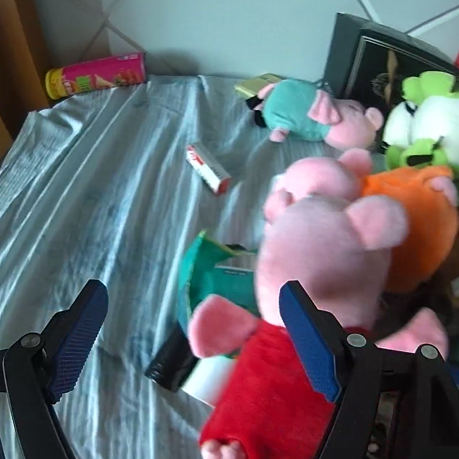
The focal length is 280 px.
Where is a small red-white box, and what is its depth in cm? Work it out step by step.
Location: (207, 168)
Endpoints: (187, 145), (227, 190)
Span in pixels = √((227 − 187)² + (190 − 145)²) = 60 px
Actual span ≈ 7.9 cm
Depth = focal length × actual span ÷ span in pixels = 280 × 7.9 ÷ 60 = 36.9 cm
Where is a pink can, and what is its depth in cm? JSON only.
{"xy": [96, 75], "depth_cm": 47.9}
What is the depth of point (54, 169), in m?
0.36
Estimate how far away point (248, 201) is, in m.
0.33
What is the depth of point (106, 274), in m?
0.27
